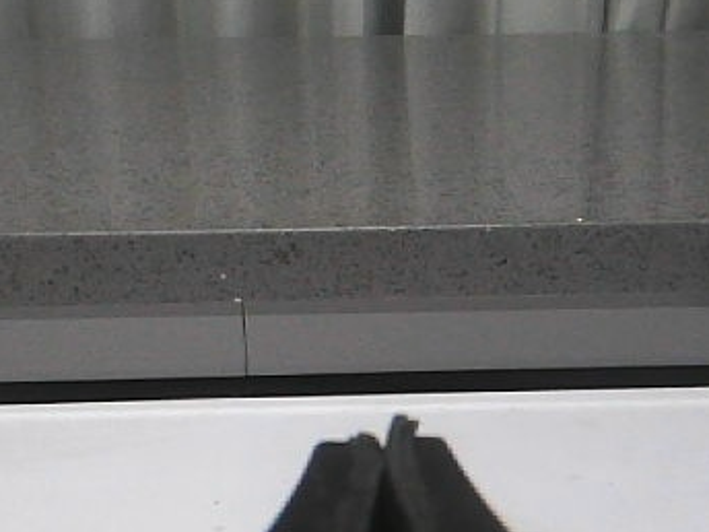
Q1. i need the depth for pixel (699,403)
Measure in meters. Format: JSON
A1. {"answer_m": 0.528}

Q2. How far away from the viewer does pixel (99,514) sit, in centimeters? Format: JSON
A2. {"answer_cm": 45.3}

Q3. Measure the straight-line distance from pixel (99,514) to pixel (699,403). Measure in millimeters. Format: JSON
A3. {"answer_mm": 306}

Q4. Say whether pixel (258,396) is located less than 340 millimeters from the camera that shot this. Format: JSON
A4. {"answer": false}

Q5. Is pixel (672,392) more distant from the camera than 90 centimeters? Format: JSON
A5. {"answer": false}

